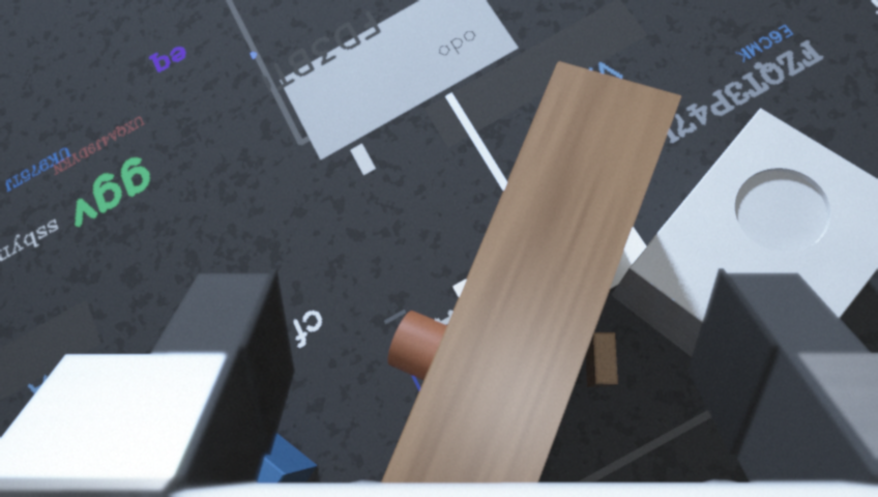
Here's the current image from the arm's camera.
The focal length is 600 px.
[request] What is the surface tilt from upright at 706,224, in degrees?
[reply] 90
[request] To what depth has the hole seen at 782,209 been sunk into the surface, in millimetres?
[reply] 4
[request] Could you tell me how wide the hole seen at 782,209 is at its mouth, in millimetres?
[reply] 39
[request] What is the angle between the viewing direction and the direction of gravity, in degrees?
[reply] 17
